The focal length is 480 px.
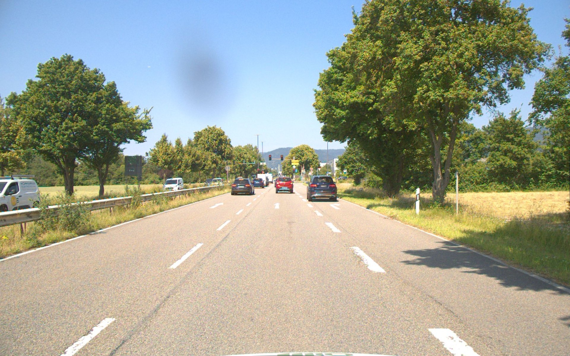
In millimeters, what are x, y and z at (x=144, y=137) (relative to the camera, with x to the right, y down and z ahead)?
(-16415, -4083, 54028)

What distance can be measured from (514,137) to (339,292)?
67268mm

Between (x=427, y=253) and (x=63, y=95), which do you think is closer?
(x=427, y=253)

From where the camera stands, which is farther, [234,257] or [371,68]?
[371,68]

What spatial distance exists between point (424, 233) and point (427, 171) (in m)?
56.0

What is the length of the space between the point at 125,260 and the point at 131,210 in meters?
9.10

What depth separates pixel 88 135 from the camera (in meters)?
44.8

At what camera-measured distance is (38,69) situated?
45.6 m

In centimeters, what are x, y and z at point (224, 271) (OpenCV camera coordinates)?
(-107, 151, 786)

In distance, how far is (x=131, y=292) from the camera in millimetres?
6389

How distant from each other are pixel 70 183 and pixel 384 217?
1506 inches

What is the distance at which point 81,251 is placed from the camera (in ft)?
32.6

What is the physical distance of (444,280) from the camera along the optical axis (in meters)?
7.19

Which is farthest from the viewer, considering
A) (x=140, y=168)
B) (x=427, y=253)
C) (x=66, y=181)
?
(x=140, y=168)

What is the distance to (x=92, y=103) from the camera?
148ft

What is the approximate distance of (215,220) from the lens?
676 inches

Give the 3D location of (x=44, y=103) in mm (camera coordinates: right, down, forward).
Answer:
(-21720, -6073, 42381)

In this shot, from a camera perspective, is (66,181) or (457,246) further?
(66,181)

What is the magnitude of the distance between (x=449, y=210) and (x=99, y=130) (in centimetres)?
3603

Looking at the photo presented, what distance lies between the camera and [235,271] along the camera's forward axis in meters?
7.91

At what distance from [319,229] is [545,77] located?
14578mm

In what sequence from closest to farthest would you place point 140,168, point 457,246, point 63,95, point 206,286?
point 206,286, point 457,246, point 63,95, point 140,168

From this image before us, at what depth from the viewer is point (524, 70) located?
18487 mm
